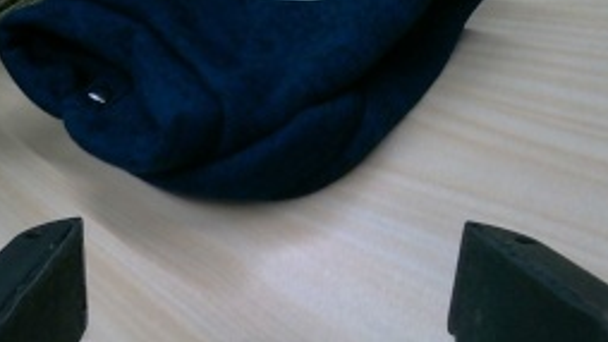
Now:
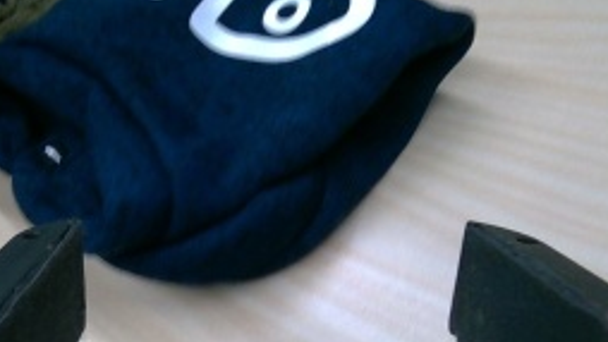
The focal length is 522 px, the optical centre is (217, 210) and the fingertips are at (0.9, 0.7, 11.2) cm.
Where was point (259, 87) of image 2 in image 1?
[297, 23]
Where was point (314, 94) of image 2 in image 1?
[354, 20]
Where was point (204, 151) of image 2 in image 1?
[250, 75]
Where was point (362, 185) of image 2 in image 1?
[400, 107]
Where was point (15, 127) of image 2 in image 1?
[62, 74]
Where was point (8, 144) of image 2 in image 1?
[56, 89]
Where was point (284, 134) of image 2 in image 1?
[326, 56]
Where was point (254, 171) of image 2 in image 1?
[300, 88]
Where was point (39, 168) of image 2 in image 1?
[88, 106]
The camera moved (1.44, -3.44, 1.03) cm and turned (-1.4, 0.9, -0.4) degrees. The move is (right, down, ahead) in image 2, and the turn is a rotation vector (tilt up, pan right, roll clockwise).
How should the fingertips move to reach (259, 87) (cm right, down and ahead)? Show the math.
In image 1: (297, 23)
Lens distortion: small
Without the rotation = (297, 23) rotated by (1.4, -0.9, 0.4) degrees = (291, 9)
Parallax in y = 9 - 87 = -78 px
Pixels from centre = 9 - 210 = -201 px
Depth = (focal length × move down - pixels from centre × move ahead) / parallax = (522 × (-3.44) - (-201) × 1.03) / (-78) = (-1795.68 - (-207.03)) / (-78) = -1588.65 / (-78) = 20.4 cm
Right of the camera = (x - centre x) × depth / focal length = (259 - 217) × 20.4 / 522 = 1.6 cm
Down from the camera = (y - centre y) × depth / focal length = (87 - 210) × 20.4 / 522 = -4.8 cm
Offset = (right, down, depth) - fingertips = (1.6, -4.8, 20.4) - (0.9, 0.7, 11.2) = (0.7, -5.5, 9.2) cm
Would closing now pinch that exact spot? no
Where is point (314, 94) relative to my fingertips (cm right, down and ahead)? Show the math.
In image 1: (354, 20)
Lens distortion: small
Without the rotation = (354, 20) rotated by (1.4, -0.9, 0.4) degrees = (348, 7)
Parallax in y = 7 - 94 = -87 px
Pixels from centre = 7 - 210 = -203 px
Depth = (focal length × move down - pixels from centre × move ahead) / parallax = (522 × (-3.44) - (-203) × 1.03) / (-87) = (-1795.68 - (-209.09)) / (-87) = -1586.59 / (-87) = 18.2 cm
Right of the camera = (x - centre x) × depth / focal length = (314 - 217) × 18.2 / 522 = 3.4 cm
Down from the camera = (y - centre y) × depth / focal length = (94 - 210) × 18.2 / 522 = -4.0 cm
Offset = (right, down, depth) - fingertips = (3.4, -4.0, 18.2) - (0.9, 0.7, 11.2) = (2.5, -4.7, 7.0) cm
Would closing now pinch that exact spot? no
